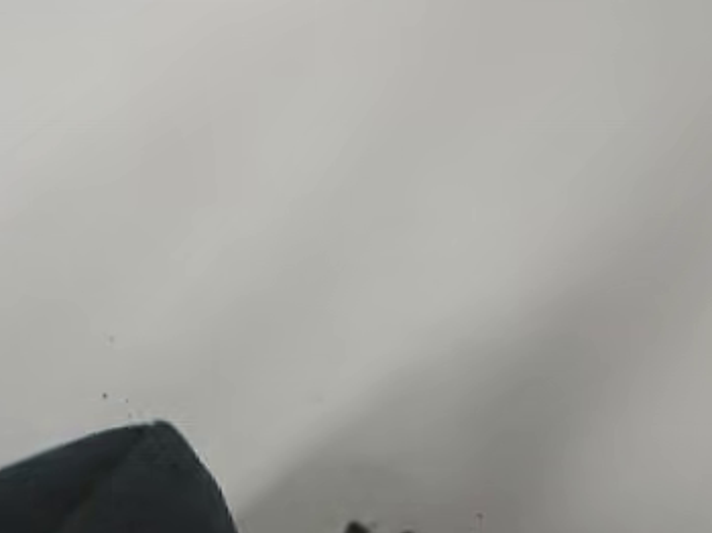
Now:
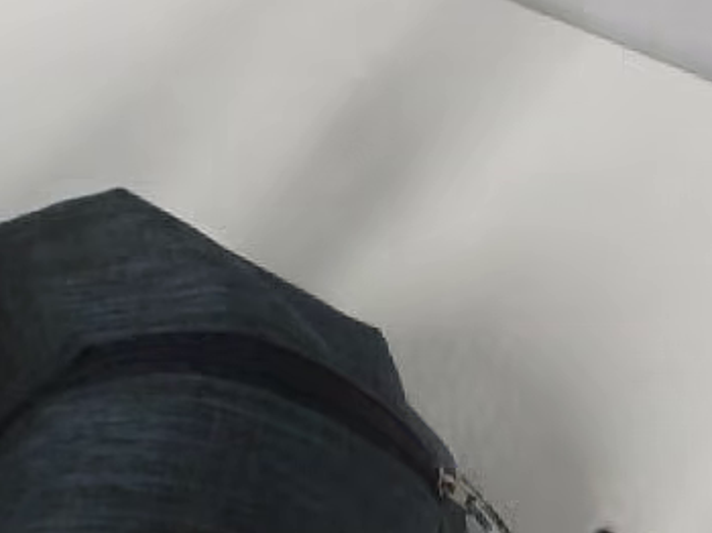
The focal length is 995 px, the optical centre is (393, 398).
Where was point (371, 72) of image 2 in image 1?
[491, 95]
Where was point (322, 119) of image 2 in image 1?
[434, 157]
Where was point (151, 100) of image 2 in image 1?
[240, 163]
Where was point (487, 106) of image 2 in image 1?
[641, 115]
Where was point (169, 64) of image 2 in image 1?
[261, 121]
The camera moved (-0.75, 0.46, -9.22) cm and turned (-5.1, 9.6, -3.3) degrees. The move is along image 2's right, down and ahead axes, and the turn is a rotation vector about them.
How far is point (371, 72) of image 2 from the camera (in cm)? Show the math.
Same point in image 1: (491, 95)
Lens distortion: small
With the camera's turn undone = (491, 95) rotated by (5.1, -9.6, 3.3) degrees = (345, -2)
Shift in y = -2 - 72 = -74 px
Pixels from centre = -2 - 398 = -400 px
Depth = (focal length · move down - pixels from centre · move ahead) / shift = (995 · 0.46 - (-400) · (-9.22)) / (-74) = (457.7 - 3688) / (-74) = -3230.3 / (-74) = 43.7 cm
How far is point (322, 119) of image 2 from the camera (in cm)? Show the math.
Same point in image 1: (434, 157)
Lens distortion: small
With the camera's turn undone = (434, 157) rotated by (5.1, -9.6, 3.3) degrees = (282, 57)
Shift in y = 57 - 119 = -62 px
Pixels from centre = 57 - 398 = -341 px
Depth = (focal length · move down - pixels from centre · move ahead) / shift = (995 · 0.46 - (-341) · (-9.22)) / (-62) = (457.7 - 3144.02) / (-62) = -2686.32 / (-62) = 43.3 cm
